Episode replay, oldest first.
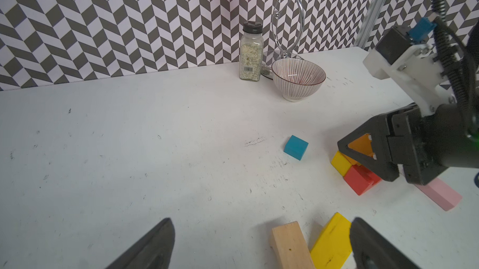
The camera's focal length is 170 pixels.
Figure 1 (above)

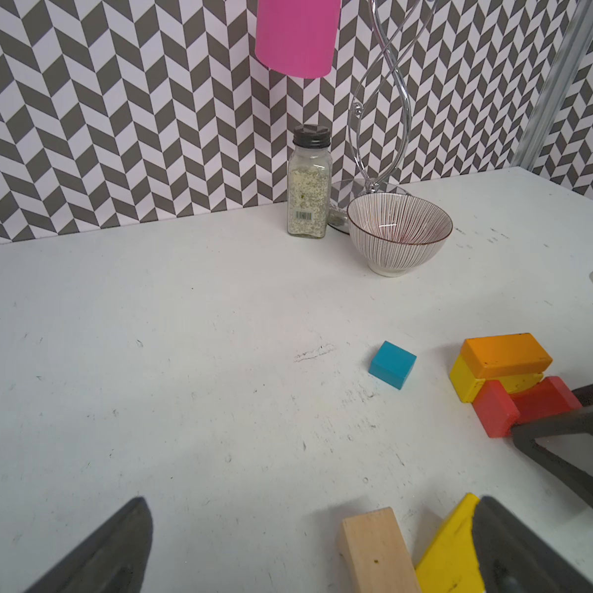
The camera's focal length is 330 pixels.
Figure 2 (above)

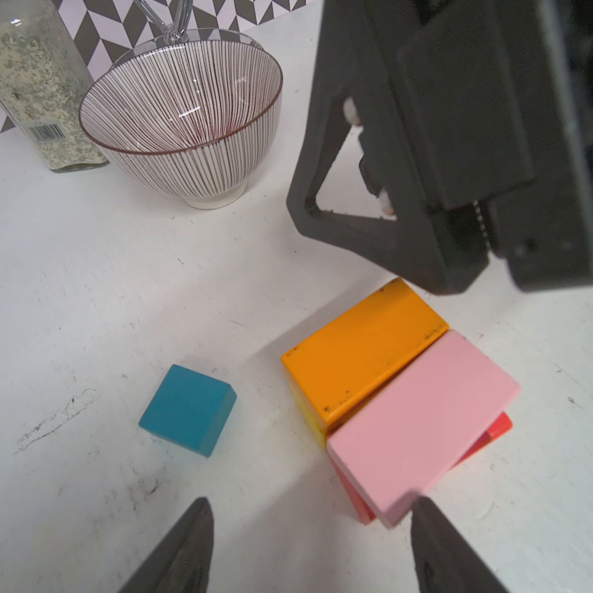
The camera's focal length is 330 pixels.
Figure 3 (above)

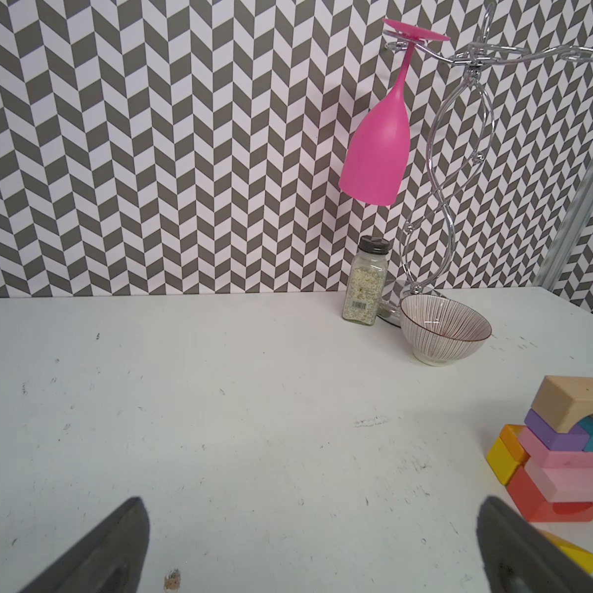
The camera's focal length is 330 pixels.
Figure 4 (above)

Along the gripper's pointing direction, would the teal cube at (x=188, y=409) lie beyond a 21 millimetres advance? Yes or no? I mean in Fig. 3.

Yes

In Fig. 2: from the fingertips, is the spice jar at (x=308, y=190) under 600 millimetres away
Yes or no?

Yes

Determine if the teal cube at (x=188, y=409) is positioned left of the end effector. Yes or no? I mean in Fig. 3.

Yes

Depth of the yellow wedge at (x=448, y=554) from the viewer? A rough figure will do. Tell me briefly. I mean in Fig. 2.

I'd say 182 millimetres.

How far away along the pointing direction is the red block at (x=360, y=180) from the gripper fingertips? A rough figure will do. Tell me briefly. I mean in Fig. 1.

It's 124 millimetres.

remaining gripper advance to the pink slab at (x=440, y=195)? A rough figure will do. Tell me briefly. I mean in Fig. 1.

Around 116 millimetres to go.

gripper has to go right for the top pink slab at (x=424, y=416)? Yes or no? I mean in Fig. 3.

Yes

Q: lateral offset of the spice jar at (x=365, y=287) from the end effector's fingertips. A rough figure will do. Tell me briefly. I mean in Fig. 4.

I'd say 89 millimetres right.

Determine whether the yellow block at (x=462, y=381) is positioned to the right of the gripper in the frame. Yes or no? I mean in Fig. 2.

Yes

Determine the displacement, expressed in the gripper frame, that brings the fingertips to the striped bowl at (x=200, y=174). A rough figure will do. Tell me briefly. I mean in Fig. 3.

Roughly 56 millimetres left, 75 millimetres up and 138 millimetres forward.

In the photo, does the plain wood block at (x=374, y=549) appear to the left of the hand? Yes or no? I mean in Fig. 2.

No

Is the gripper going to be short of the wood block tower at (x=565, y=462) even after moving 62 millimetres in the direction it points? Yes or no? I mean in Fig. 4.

Yes

